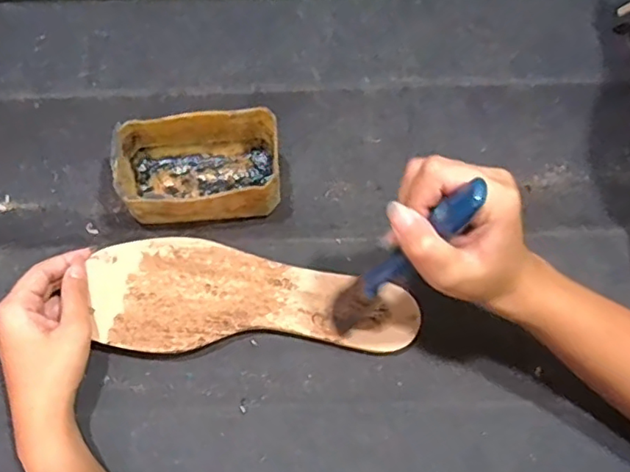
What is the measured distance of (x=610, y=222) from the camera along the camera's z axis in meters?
0.475

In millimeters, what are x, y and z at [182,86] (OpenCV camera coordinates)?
(-114, -126, 487)

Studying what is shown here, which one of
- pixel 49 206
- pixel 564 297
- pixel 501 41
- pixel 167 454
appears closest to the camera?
pixel 564 297

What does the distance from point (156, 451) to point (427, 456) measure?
186 mm

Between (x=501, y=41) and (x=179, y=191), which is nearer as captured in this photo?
(x=179, y=191)

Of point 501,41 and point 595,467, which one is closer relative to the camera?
point 595,467

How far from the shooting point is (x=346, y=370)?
0.404 meters

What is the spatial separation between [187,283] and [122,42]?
241mm

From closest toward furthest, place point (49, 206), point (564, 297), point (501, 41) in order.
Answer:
point (564, 297)
point (49, 206)
point (501, 41)

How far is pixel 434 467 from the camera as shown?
37.9 cm

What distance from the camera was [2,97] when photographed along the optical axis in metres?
0.465

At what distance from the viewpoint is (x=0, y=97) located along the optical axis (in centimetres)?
46.5

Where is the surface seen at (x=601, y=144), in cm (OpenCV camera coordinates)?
(24.7, -7.8, 52.5)

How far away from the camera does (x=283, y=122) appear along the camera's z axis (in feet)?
1.616

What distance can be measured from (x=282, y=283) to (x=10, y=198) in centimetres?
25.6

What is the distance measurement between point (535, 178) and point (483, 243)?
9.67 inches

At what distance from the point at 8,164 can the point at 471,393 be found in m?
0.419

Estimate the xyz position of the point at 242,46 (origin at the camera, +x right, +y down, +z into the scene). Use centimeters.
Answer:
(-6.5, -16.5, 50.8)

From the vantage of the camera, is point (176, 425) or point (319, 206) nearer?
point (176, 425)

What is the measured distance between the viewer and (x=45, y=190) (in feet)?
1.578

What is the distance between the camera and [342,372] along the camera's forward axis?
40.4 centimetres

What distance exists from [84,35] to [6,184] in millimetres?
149

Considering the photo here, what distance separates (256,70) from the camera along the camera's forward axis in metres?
0.497
